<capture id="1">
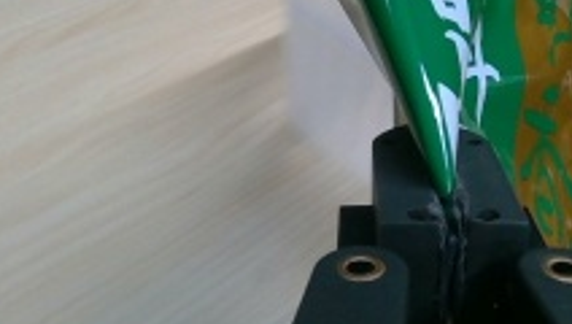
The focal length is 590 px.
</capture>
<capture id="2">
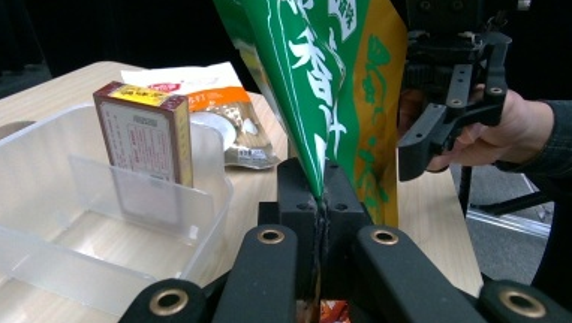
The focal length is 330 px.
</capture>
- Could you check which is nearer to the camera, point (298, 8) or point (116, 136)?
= point (298, 8)
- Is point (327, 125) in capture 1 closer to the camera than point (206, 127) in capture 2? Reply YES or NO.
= NO
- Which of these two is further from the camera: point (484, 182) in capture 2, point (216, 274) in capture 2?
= point (484, 182) in capture 2
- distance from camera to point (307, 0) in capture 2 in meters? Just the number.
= 0.094
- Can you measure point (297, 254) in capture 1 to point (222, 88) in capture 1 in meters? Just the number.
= 0.122
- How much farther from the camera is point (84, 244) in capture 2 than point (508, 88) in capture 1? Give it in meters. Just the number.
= 0.124
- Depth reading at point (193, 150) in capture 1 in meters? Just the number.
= 0.326
